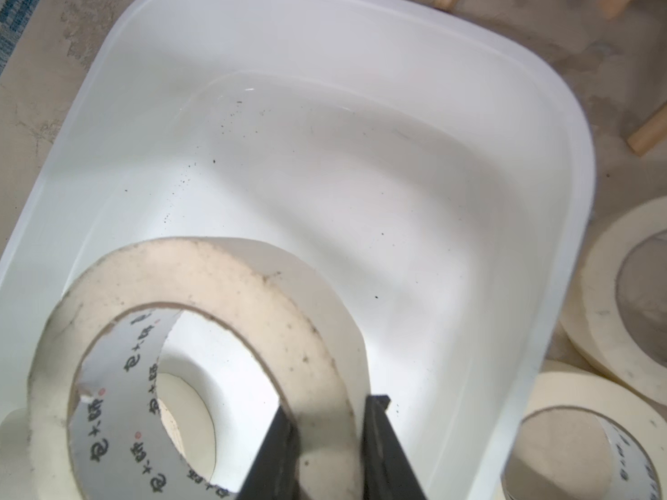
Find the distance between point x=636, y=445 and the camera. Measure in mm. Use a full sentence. Point x=636, y=445 appears at a camera distance of 179 mm.
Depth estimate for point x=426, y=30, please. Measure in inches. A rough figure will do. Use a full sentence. Looking through the camera, point x=426, y=30 is about 7 in away.
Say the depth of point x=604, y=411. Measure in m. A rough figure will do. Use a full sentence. The estimated depth of point x=604, y=411 from the camera is 0.18 m.
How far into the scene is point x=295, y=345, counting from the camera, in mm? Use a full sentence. The distance from the camera to point x=295, y=345 is 77 mm.
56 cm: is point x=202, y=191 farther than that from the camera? No.
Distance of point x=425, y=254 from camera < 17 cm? No.
